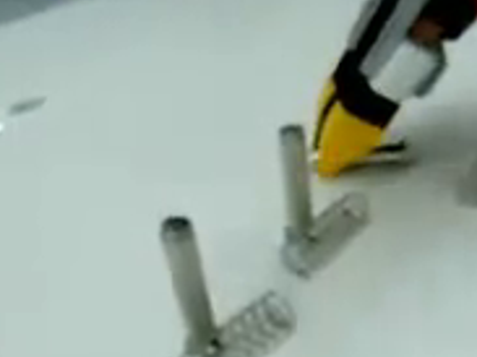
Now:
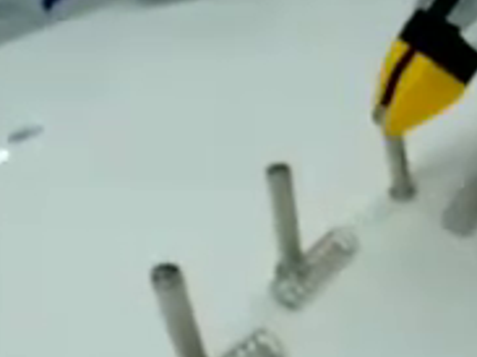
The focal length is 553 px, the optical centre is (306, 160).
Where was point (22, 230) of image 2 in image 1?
[22, 199]
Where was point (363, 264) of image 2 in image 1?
[374, 234]
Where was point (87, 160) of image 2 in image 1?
[90, 132]
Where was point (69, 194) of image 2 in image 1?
[71, 164]
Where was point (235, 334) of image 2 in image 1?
[244, 298]
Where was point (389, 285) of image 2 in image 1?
[399, 256]
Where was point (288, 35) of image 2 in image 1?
[293, 18]
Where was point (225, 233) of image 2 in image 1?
[231, 203]
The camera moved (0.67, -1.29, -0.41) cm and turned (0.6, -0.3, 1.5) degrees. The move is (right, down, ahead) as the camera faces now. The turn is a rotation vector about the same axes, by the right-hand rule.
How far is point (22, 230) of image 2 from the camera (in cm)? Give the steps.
Match in image 1: (22, 199)
Lens distortion: too large to triangulate
Estimated depth: about 33.1 cm
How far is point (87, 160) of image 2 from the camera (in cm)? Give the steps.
Match in image 1: (90, 132)
Lens distortion: too large to triangulate
Estimated depth: about 41.9 cm
